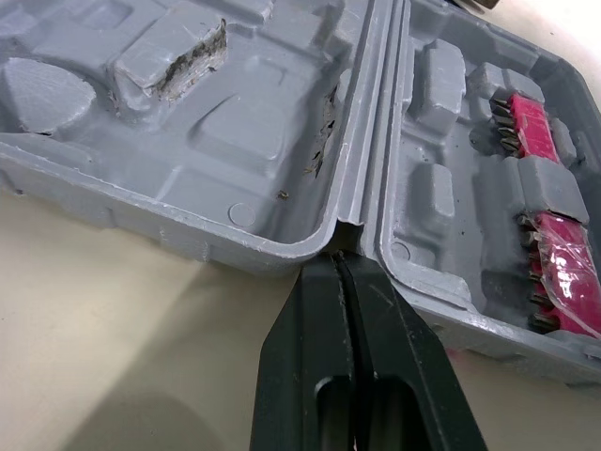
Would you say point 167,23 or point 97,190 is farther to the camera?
point 167,23

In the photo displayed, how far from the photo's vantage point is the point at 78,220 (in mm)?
95

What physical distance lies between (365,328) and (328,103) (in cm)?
9.6

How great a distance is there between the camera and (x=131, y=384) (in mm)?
84

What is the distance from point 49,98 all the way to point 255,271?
73 millimetres

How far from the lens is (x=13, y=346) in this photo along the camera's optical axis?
81mm

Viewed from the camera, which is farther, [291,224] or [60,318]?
[291,224]

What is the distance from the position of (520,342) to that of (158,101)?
12.0 cm

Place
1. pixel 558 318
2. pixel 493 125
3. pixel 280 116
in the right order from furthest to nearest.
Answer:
pixel 493 125 → pixel 280 116 → pixel 558 318

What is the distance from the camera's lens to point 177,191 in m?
0.106

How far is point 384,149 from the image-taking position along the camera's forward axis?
110 mm

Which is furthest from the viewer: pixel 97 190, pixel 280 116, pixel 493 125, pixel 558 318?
pixel 493 125

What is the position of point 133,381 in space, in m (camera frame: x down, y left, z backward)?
(0.035, 0.039, -0.084)

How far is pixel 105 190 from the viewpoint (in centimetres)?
8.1

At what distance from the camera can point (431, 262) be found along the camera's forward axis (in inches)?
4.79

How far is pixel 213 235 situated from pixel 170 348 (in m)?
0.031

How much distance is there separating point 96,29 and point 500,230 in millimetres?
156

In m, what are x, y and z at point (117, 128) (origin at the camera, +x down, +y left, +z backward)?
(-0.030, 0.055, -0.109)

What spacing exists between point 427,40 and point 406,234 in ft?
0.441

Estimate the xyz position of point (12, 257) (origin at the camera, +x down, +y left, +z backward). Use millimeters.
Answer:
(7, 70, -88)

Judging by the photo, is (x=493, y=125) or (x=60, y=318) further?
(x=493, y=125)

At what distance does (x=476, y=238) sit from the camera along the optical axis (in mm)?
133

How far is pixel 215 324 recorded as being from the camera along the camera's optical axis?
3.68 inches
